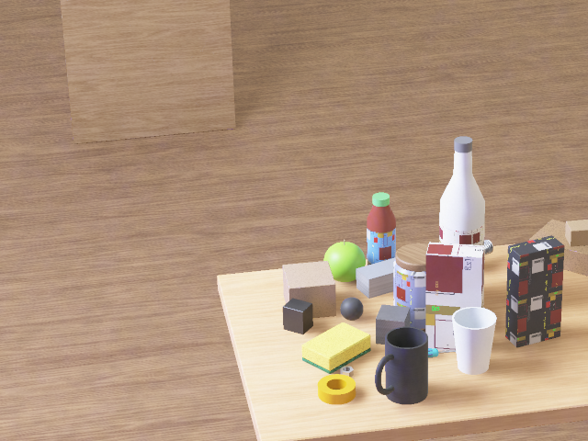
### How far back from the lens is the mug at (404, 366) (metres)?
2.79 m.

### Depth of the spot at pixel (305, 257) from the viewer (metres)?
5.18 m.

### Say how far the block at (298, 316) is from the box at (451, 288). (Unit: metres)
0.27 m.

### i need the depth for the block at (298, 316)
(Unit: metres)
3.00 m.

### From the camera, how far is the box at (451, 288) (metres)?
2.90 m.

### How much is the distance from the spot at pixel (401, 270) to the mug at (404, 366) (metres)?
0.24 m.

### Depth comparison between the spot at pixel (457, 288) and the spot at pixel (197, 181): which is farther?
The spot at pixel (197, 181).

